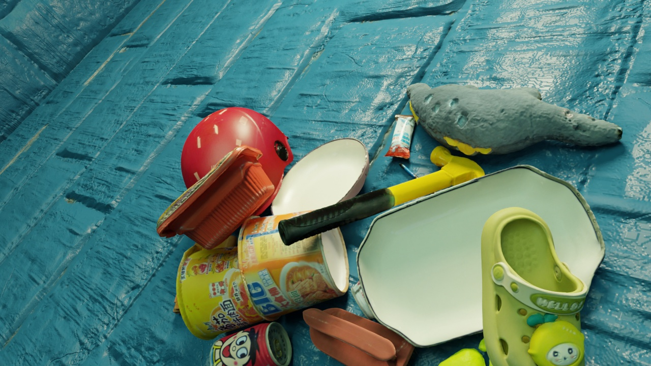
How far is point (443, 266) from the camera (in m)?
0.519
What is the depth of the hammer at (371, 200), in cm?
61.1
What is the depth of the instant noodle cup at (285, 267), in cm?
64.9
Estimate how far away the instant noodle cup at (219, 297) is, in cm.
68.8
